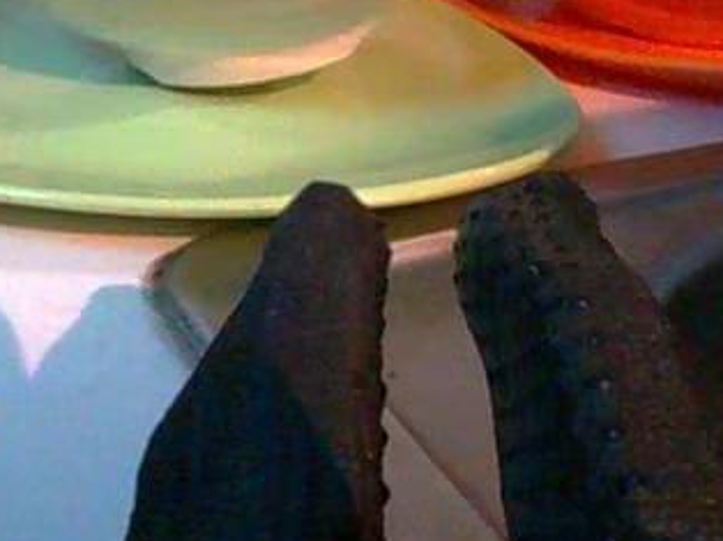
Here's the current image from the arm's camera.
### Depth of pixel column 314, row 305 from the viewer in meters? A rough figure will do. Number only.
0.08

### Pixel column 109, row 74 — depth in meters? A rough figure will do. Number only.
0.24

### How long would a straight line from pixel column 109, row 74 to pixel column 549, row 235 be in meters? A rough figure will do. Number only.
0.18

